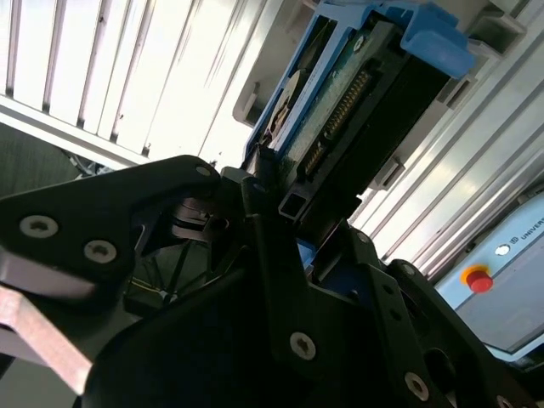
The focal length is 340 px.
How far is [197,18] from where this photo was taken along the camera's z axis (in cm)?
33.5

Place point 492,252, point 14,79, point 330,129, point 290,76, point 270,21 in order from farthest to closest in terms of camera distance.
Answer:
point 492,252
point 14,79
point 270,21
point 290,76
point 330,129

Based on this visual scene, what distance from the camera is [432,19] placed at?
0.09 m

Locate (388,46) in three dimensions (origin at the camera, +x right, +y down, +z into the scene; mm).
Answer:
(33, -43, 92)

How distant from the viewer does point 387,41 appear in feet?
0.30

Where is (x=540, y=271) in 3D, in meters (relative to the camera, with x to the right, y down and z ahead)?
(0.365, 0.094, 0.452)

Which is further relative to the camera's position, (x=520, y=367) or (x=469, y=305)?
(x=520, y=367)

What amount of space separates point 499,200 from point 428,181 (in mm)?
102

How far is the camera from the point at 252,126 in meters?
0.39

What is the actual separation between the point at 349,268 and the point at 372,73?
61 millimetres

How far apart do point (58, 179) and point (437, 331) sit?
1.60m

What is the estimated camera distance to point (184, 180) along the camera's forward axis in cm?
10.1

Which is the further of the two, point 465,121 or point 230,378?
point 465,121

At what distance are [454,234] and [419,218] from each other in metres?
0.06

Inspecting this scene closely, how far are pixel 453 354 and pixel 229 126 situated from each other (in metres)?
0.34

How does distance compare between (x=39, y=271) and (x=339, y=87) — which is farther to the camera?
(x=339, y=87)

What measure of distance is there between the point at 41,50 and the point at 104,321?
1.326 ft

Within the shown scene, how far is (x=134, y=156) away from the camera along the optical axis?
0.42 m

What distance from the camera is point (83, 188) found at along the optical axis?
3.16 inches

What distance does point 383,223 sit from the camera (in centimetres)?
46.0

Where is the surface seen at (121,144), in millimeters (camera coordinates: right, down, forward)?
(-181, -71, 409)

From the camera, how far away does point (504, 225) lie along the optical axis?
0.42 m

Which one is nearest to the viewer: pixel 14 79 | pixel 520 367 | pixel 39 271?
pixel 39 271
